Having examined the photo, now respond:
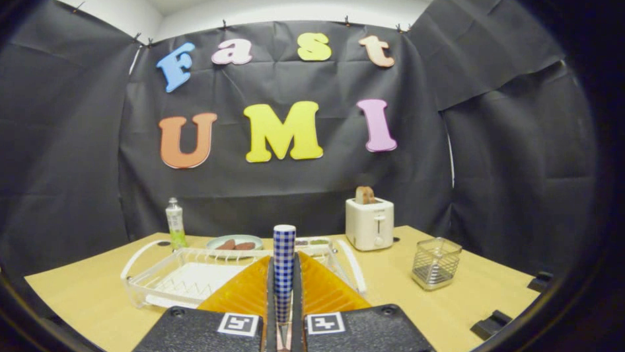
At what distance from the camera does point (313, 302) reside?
3.07 inches

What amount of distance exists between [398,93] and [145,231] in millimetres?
1531

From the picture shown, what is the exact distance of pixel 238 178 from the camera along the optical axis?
877 mm

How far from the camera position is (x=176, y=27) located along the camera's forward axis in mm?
918

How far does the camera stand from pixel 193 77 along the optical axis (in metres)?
0.88

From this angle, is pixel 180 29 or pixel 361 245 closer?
pixel 361 245

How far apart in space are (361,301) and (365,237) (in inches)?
22.50

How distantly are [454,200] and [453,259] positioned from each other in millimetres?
773

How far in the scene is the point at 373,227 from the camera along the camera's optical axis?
0.60m

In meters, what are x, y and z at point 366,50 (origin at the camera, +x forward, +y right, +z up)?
(1.000, 0.342, 0.821)

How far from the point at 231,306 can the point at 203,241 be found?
79.9 centimetres

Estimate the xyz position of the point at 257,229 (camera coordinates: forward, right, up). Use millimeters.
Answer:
(871, -233, -268)

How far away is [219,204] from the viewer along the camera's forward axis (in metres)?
0.86

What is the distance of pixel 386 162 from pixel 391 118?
0.828 feet

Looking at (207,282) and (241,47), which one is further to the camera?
(241,47)

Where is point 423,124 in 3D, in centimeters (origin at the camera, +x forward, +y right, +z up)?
(98.4, 59.3, 30.1)

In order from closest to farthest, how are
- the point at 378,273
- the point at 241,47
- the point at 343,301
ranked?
the point at 343,301 < the point at 378,273 < the point at 241,47

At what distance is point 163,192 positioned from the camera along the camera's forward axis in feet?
2.68

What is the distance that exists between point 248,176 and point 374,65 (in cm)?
95.6

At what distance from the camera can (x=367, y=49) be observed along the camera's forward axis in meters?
1.00

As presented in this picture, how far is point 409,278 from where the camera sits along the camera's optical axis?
0.39 metres

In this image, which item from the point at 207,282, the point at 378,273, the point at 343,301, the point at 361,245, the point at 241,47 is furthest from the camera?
the point at 241,47

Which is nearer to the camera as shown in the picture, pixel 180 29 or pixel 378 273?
pixel 378 273
